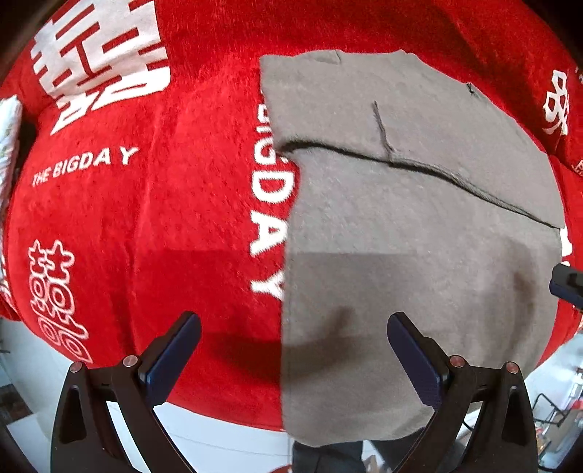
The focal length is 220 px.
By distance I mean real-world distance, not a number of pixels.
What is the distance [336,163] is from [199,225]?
12.2cm

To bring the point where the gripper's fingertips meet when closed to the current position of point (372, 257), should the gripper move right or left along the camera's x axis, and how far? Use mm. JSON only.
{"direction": "right", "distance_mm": 58}

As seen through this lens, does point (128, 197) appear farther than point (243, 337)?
Yes

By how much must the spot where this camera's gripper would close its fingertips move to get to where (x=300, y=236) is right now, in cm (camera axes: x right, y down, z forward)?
(0.7, -4.2, 2.6)

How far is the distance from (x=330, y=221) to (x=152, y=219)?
168 millimetres

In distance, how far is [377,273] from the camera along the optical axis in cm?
15.4

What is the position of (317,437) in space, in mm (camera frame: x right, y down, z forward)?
(25, 184, 159)

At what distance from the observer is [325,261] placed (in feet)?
0.511

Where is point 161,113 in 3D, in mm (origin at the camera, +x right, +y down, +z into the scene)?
(-169, -174, 223)

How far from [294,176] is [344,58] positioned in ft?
0.623

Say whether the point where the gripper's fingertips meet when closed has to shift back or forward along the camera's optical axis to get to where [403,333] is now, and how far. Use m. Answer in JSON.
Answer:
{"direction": "back", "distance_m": 0.042}

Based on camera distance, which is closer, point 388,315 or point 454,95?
point 388,315

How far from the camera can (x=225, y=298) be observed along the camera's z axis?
0.550 ft

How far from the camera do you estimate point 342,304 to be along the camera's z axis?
15.2 centimetres

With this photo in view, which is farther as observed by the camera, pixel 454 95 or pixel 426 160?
pixel 454 95

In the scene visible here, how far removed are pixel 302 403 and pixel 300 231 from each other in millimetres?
139

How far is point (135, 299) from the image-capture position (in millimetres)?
189

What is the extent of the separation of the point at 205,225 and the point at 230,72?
0.690ft

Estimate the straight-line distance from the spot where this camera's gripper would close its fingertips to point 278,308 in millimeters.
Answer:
34

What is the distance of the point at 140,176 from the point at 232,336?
0.199m

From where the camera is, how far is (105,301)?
7.22 inches

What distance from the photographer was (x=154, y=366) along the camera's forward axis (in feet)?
0.200

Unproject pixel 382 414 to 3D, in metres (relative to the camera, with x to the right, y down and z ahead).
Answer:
(0.080, 0.148, 0.147)

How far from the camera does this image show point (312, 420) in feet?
0.514

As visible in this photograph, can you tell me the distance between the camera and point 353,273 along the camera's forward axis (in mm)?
154
